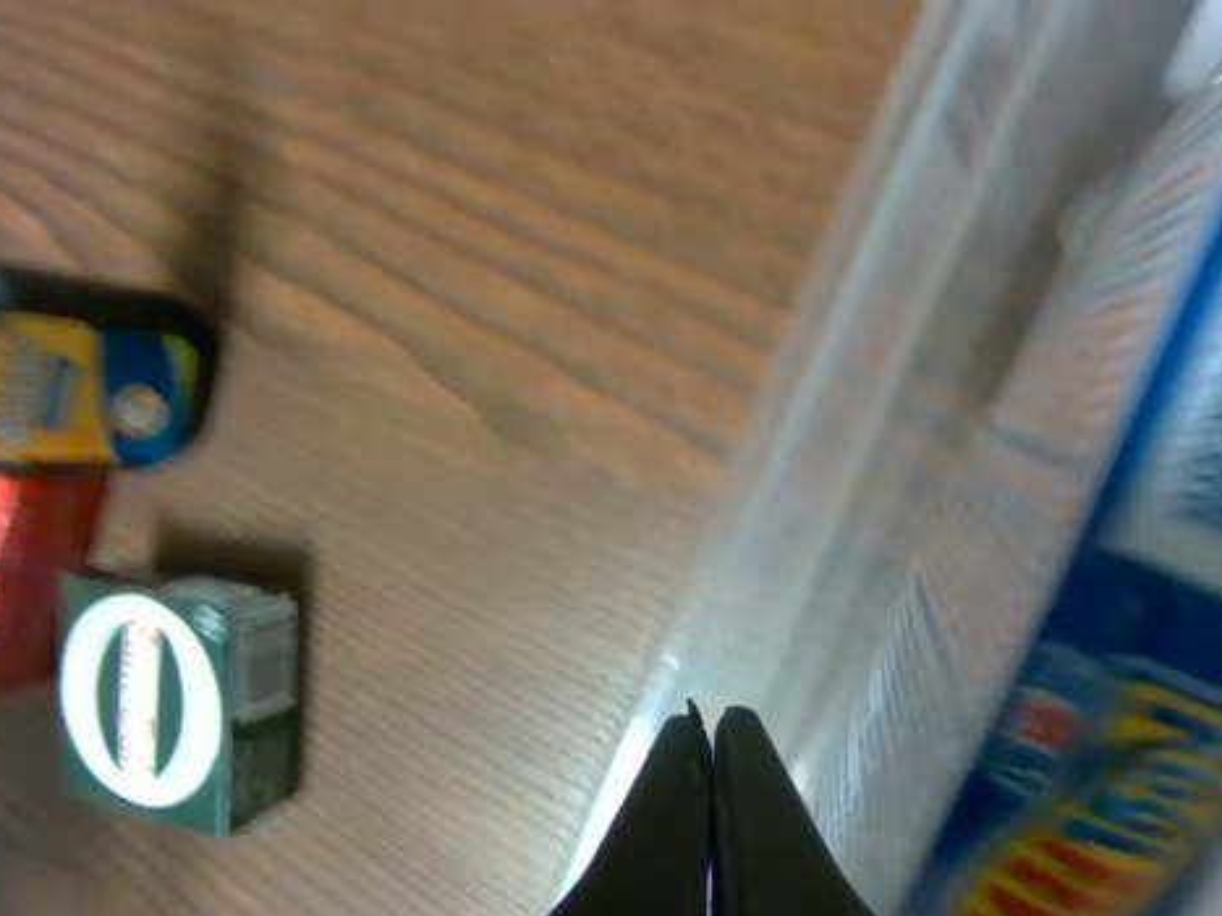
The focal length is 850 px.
Give me the range from the camera to the green box. (Unit: millimeters) Number only. 219
Planning a pinch grasp on the green box: how wide is it (millimeters)? Number only. 67
